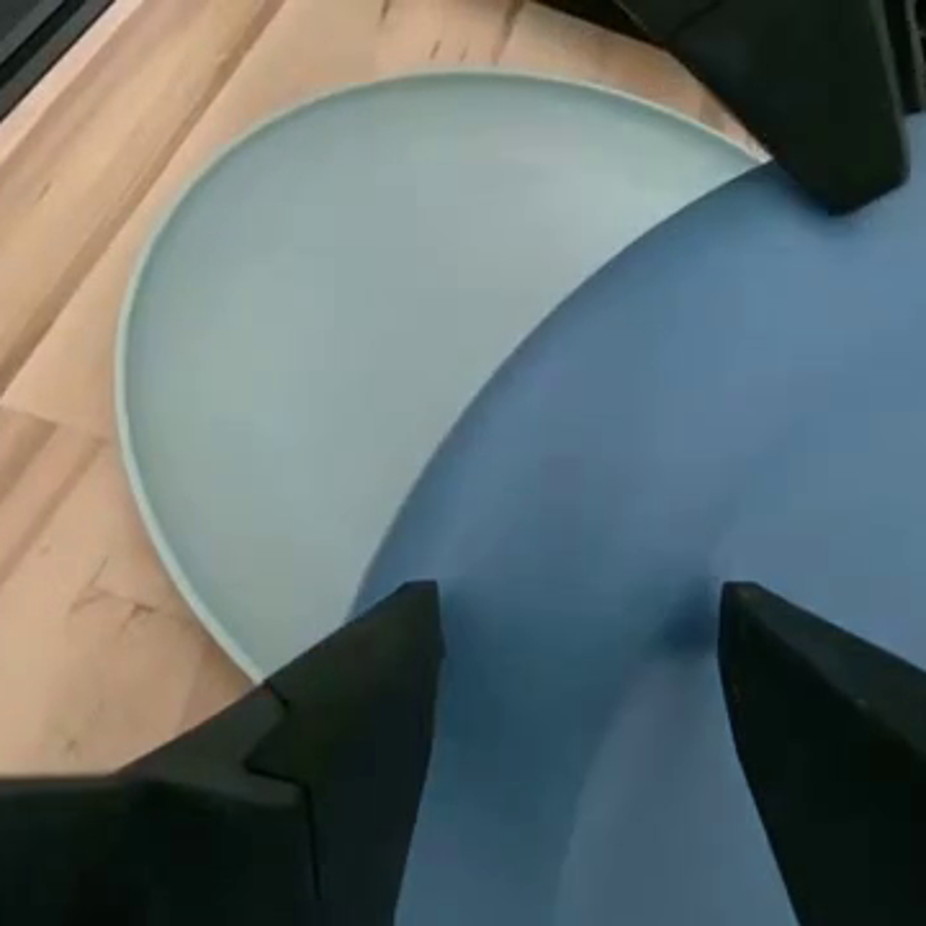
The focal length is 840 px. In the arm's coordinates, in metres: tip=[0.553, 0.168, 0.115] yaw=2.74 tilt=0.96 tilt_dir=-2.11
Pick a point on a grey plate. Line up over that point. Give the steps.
Grey plate: pixel (376, 243)
Going straight down, the gripper lands at: (583, 607)
Gap right in the picture ≈ -0.035 m
Gap up in the picture ≈ 0.165 m
Picture right, in the arm's axes = (cos(yaw), sin(yaw)) = (cos(2.74), sin(2.74)) = (-0.920, 0.391)
Picture up, in the arm's axes = (-sin(yaw), cos(yaw)) = (-0.391, -0.920)
Move = gap right * picture right + gap up * picture up = -0.035 * (-0.920, 0.391) + 0.165 * (-0.391, -0.920) = (-0.032, -0.165) m
New position = tip + move = (0.553, 0.168) + (-0.032, -0.165) = (0.521, 0.003) m
Length of the move = sqrt((-0.032)^2 + (-0.165)^2) = 0.168 m
Lined up to begin with (within 0.02 m)? 0.168 >= 0.02, so no
